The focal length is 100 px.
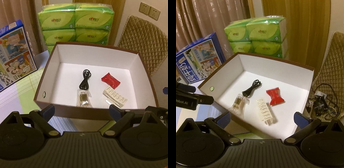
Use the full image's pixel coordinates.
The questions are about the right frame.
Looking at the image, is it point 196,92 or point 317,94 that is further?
point 317,94

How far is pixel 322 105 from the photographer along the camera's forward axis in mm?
555

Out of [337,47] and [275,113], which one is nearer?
[275,113]

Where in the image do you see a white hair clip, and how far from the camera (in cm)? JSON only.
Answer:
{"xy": [266, 111], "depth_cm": 29.1}

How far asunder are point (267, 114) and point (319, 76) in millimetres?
686

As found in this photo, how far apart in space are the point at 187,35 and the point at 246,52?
1.28 metres

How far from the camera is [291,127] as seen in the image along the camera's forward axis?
0.928 feet

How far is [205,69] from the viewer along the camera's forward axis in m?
0.49

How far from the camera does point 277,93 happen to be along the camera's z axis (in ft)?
1.18

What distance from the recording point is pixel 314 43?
61.7cm

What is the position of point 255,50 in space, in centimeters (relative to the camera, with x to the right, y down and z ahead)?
(-2.0, -15.4, 42.2)

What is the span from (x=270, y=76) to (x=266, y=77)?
26mm

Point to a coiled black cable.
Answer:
[252,88]

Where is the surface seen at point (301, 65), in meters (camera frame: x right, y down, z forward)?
(0.144, -0.065, 0.310)

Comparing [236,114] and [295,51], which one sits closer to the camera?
[236,114]

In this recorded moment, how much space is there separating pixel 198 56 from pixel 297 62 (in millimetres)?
692

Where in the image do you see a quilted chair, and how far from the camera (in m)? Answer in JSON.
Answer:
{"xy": [342, 72], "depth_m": 0.467}

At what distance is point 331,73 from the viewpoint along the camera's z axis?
0.58m

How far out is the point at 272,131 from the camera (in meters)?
0.28

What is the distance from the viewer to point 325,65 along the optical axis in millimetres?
620

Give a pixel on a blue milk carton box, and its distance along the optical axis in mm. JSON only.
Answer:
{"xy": [199, 60], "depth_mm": 443}

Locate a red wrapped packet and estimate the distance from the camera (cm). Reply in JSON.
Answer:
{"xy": [275, 95], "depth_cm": 35.2}
